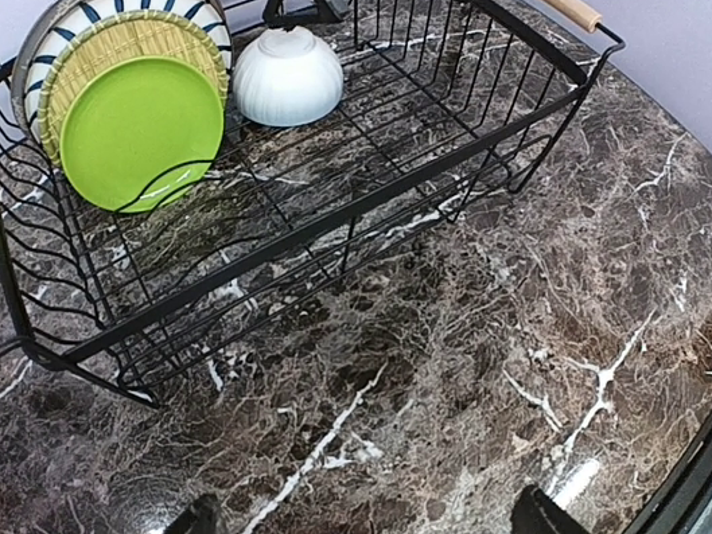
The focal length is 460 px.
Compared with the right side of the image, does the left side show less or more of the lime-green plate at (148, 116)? More.
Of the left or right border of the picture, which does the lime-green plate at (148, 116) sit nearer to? Left.
